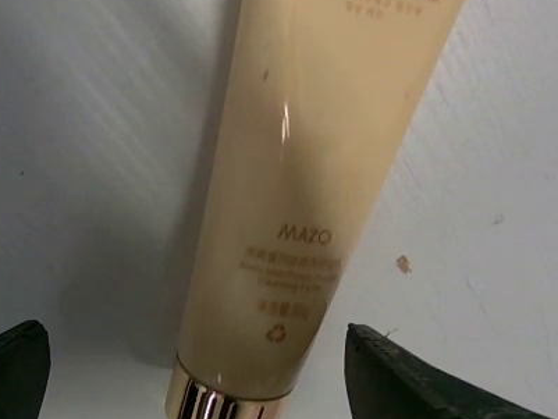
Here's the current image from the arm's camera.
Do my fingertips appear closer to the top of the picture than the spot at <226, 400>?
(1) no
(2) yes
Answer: 2
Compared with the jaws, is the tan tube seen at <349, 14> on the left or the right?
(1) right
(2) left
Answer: 1
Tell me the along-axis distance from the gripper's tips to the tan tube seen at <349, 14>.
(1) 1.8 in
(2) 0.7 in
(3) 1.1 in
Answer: 3
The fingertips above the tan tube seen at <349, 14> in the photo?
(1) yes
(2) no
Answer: 2
